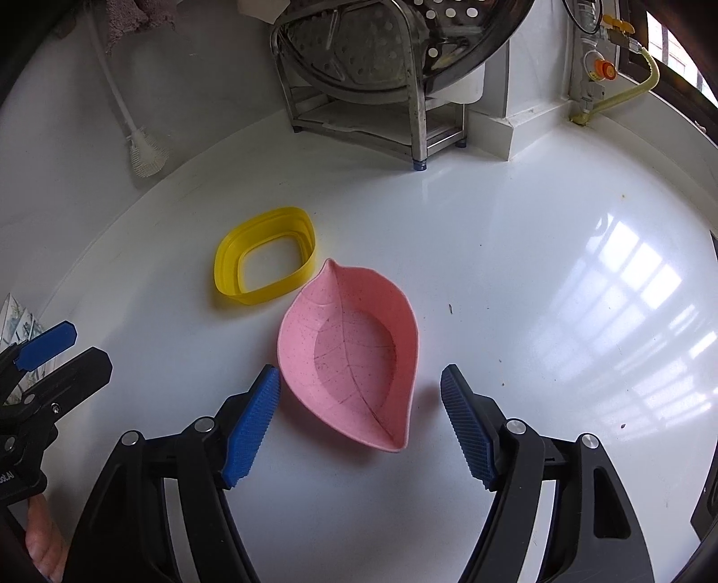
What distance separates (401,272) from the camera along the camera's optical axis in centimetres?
16.2

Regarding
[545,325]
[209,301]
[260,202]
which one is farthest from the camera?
[260,202]

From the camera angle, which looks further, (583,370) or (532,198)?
(532,198)

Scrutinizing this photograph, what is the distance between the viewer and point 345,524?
94mm

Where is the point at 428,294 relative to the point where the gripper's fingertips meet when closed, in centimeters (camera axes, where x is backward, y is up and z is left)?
(-2.2, 4.2, -3.7)

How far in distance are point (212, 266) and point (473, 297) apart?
18.9 centimetres

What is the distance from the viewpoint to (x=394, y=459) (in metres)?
0.108

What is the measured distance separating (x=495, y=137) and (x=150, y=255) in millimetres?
372

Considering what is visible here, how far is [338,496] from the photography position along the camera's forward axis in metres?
0.102

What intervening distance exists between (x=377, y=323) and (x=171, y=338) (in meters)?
0.146

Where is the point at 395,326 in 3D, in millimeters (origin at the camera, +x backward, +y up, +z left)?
(-134, -10, -17)

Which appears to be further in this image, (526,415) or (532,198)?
(532,198)

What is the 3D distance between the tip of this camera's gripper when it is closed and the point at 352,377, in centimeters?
0.5

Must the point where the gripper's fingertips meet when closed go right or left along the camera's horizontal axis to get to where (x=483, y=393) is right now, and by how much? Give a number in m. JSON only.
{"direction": "right", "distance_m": 0.057}

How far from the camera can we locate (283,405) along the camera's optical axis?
0.129m

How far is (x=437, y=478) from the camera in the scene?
3.95 inches

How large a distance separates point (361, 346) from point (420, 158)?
6.71 inches

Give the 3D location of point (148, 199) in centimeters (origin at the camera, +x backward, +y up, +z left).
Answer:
(-24.5, 13.0, 26.0)

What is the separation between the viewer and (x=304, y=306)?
14.0 centimetres

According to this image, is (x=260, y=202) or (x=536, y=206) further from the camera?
(x=260, y=202)

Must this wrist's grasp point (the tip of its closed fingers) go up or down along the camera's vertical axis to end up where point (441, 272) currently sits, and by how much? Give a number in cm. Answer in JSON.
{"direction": "up", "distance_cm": 5.6}

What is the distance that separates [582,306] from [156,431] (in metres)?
0.278

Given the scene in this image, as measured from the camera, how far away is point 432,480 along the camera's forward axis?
3.95 inches

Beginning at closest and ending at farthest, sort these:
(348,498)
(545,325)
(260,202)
1. (348,498)
2. (545,325)
3. (260,202)

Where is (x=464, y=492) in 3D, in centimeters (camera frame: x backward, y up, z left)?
(-9.4, -8.2, -4.6)

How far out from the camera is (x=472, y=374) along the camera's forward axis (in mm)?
123

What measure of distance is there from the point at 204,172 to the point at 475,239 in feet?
1.049
